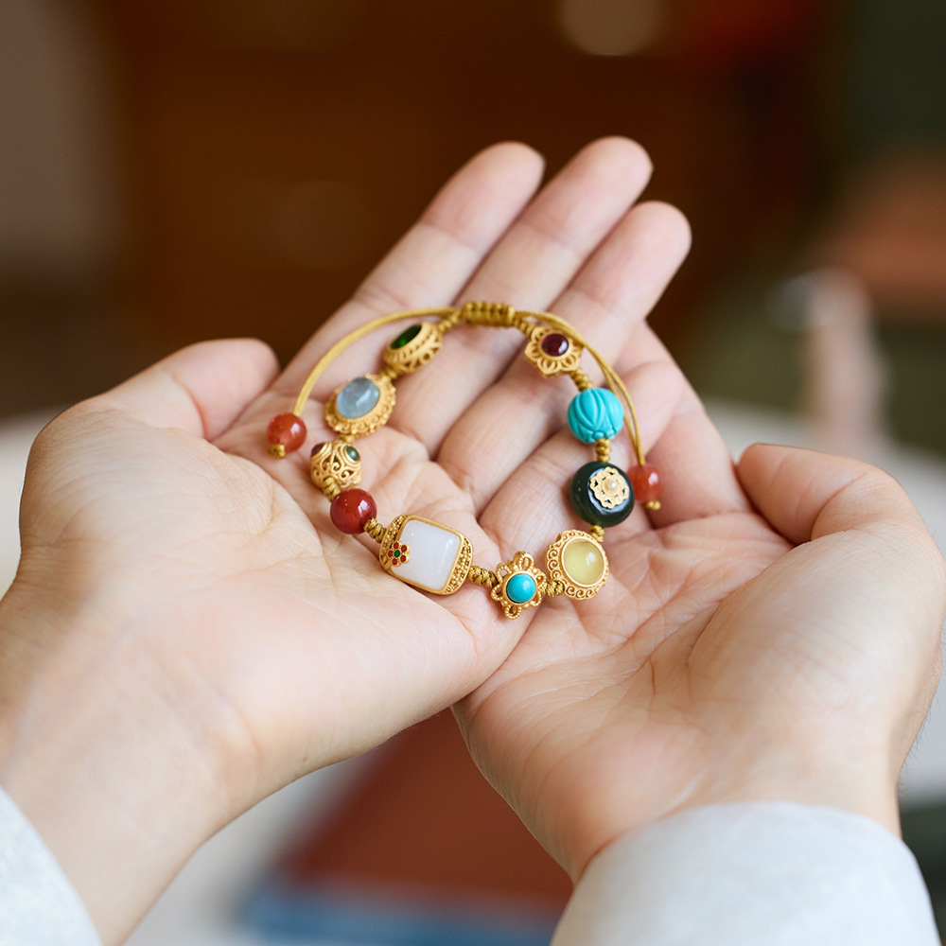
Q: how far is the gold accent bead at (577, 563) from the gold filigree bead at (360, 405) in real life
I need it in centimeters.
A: 5.7cm.
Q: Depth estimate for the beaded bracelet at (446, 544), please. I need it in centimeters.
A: 26.1cm.
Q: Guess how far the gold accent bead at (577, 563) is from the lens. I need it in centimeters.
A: 26.7cm.
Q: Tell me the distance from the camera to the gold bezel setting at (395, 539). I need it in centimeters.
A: 26.4cm.
